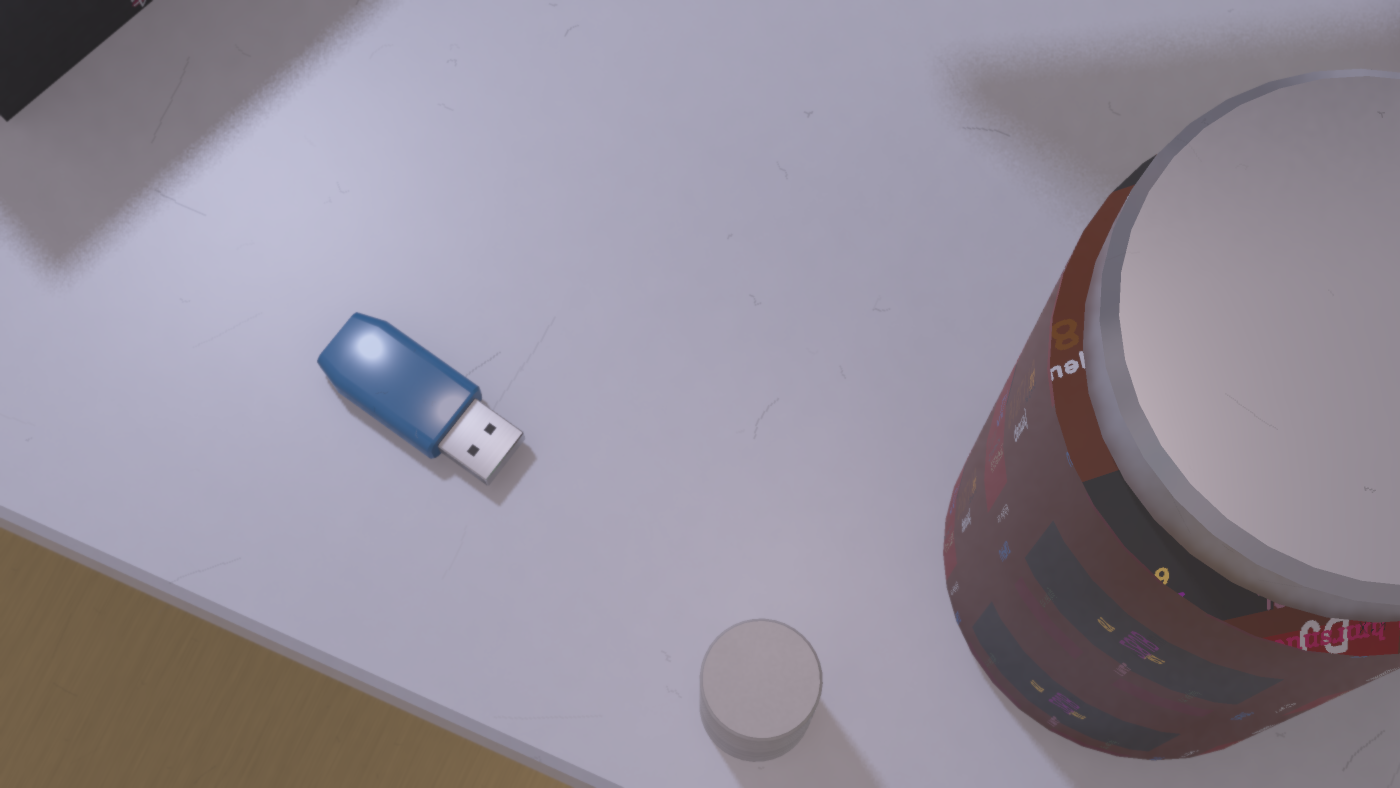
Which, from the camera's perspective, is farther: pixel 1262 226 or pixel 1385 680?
pixel 1385 680

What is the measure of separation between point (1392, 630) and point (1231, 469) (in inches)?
1.32

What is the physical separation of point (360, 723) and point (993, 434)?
964 mm

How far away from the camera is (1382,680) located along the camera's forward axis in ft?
1.22

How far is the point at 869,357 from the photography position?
39.1 centimetres

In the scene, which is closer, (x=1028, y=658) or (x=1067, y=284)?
(x=1067, y=284)

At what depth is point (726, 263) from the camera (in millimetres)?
396

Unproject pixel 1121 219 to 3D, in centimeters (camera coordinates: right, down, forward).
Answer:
(5.3, -2.2, 24.7)

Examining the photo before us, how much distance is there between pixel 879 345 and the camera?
392 mm

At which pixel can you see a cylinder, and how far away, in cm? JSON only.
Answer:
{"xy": [759, 689], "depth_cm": 34.0}

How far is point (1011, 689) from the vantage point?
14.10 inches

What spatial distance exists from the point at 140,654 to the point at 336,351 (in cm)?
91.3

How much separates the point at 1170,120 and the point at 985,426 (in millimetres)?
106

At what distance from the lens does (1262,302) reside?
0.795 feet

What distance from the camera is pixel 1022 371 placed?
28.8 cm

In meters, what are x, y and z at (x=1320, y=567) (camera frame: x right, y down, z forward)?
(0.073, 0.020, 0.233)

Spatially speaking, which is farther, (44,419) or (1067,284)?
(44,419)

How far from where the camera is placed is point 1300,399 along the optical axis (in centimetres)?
23.9
